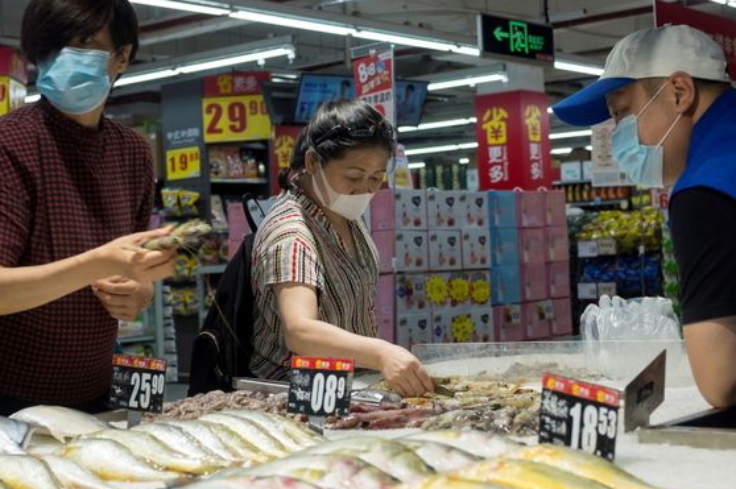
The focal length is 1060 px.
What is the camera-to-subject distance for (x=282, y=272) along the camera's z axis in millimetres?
2888

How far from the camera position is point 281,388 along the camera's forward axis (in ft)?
9.09

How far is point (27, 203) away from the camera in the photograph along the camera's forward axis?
246 cm

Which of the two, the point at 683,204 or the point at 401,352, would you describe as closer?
the point at 683,204

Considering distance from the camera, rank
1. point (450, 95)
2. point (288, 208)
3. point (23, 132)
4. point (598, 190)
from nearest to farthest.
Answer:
point (23, 132) < point (288, 208) < point (598, 190) < point (450, 95)

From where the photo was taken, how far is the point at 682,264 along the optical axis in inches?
82.7

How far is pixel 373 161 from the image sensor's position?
3.06 m

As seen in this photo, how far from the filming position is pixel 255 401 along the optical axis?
2531mm

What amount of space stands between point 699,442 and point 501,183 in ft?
56.1

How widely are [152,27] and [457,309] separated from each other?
7.23 m

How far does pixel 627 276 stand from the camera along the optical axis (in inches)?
531

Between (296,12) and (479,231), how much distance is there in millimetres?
3244

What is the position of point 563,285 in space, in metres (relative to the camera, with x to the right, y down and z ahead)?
(2.60, 0.54, 14.10)

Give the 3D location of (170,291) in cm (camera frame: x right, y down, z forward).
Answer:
(-248, 60, 1320)

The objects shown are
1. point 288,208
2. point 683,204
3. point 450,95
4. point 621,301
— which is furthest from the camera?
point 450,95

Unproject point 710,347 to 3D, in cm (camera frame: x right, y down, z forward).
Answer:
(66, 20, 206)

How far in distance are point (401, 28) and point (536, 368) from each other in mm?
10325

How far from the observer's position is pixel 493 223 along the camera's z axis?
42.1ft

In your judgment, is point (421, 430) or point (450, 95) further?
point (450, 95)

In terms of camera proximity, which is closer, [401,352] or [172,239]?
[172,239]

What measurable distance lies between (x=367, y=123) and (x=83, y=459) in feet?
5.01

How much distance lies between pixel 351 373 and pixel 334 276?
827mm

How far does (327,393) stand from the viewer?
226 centimetres
